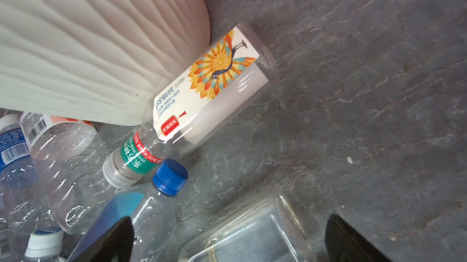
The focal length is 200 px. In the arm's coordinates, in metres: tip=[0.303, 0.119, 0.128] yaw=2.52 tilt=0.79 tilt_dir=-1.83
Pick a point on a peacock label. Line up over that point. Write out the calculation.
Peacock label: pixel (210, 90)
Going straight down, the gripper lands at: (252, 206)
Error right in the picture ≈ -0.030 m
Error up in the picture ≈ 0.088 m
Picture right, in the arm's axes = (cos(yaw), sin(yaw)) = (cos(2.52), sin(2.52)) = (-0.813, 0.582)
Picture up, in the arm's axes = (-sin(yaw), cos(yaw)) = (-0.582, -0.813)
Move = error right × picture right + error up × picture up = -0.030 × (-0.813, 0.582) + 0.088 × (-0.582, -0.813) = (-0.027, -0.089) m
New position = tip + move = (0.303, 0.119) + (-0.027, -0.089) = (0.276, 0.030) m
Distance to move = √((-0.027)² + (-0.089)²) = 0.093 m
Already lined up (within 0.02 m)? 0.093 ≥ 0.02, so no
